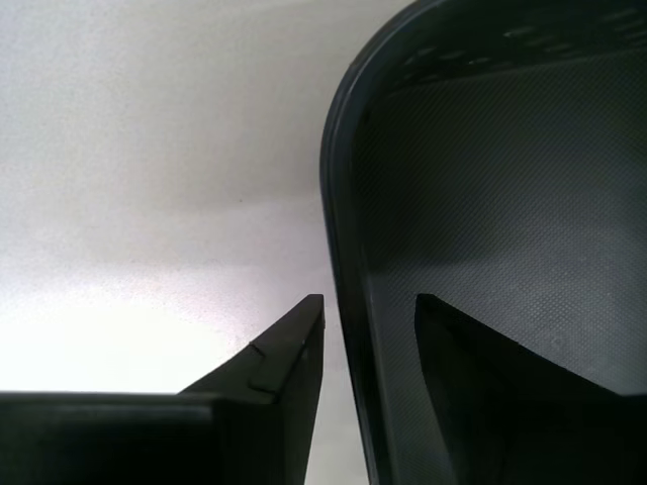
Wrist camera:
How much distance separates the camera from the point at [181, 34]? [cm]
11.4
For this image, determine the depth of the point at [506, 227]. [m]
0.128
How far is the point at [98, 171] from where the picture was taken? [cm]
12.4
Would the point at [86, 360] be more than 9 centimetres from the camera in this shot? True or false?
true
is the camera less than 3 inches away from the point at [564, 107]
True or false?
false
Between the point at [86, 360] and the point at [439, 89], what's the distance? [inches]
5.9
